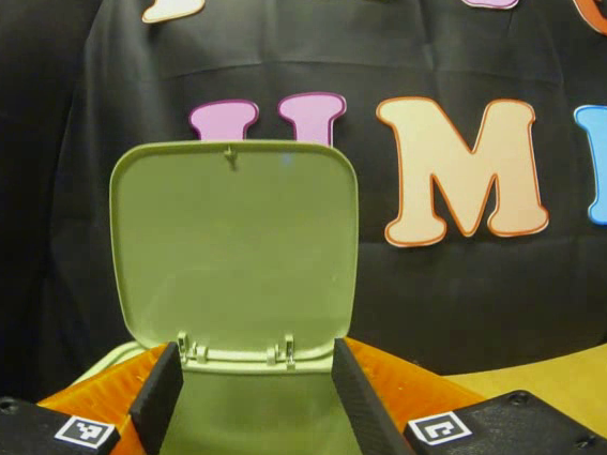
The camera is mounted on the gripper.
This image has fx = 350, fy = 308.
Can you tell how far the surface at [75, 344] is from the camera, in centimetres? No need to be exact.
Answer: Depth: 66 centimetres.
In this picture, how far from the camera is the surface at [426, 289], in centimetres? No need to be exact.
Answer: Approximately 60 centimetres.
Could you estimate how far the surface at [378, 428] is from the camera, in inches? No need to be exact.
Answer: It's roughly 3 inches from the lens.
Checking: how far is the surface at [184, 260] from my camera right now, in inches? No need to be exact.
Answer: It's 9 inches away.
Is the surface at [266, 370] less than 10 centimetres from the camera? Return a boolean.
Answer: False
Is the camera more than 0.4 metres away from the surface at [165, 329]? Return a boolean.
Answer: False
